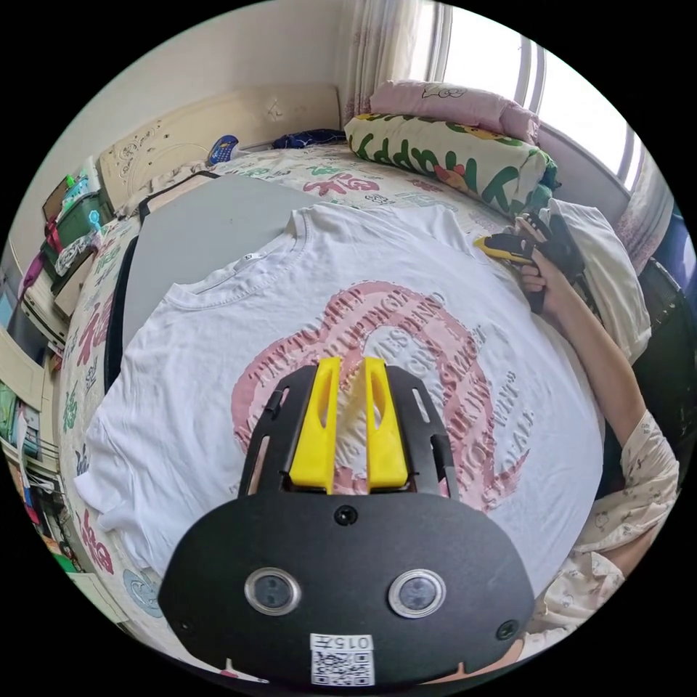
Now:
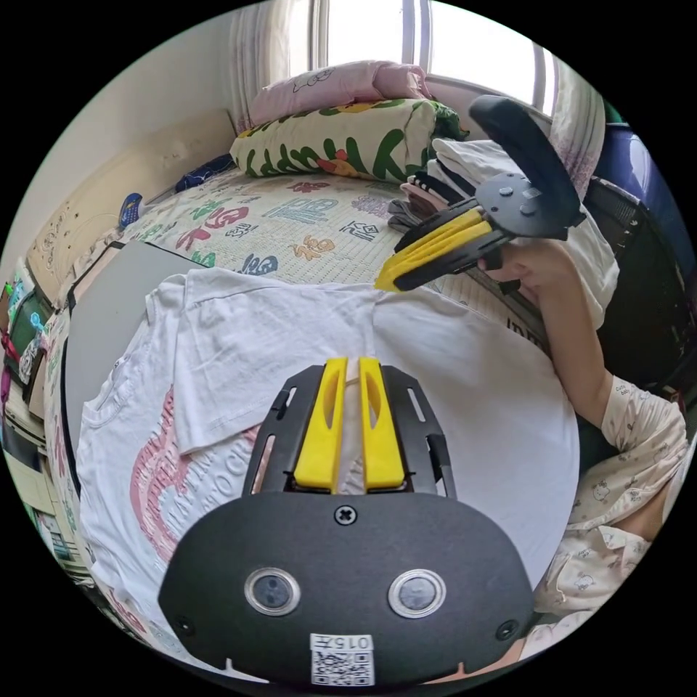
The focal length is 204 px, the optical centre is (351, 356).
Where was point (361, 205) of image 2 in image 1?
[477, 220]
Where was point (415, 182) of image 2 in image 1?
[528, 219]
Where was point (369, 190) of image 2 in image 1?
[478, 209]
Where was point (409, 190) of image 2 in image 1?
[522, 224]
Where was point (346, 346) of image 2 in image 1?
[493, 313]
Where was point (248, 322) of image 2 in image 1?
[420, 270]
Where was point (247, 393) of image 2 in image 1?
[429, 317]
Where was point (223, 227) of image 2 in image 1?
[358, 191]
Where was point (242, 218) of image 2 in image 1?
[375, 190]
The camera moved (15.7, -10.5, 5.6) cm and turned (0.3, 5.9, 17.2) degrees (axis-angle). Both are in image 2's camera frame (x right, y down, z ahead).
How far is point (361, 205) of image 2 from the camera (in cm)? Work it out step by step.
Same point in image 1: (477, 220)
Lens distortion: too large to triangulate
Estimated depth ≈ 41.9 cm
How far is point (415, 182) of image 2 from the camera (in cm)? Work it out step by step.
Same point in image 1: (528, 219)
Lens distortion: too large to triangulate
Estimated depth ≈ 30.0 cm
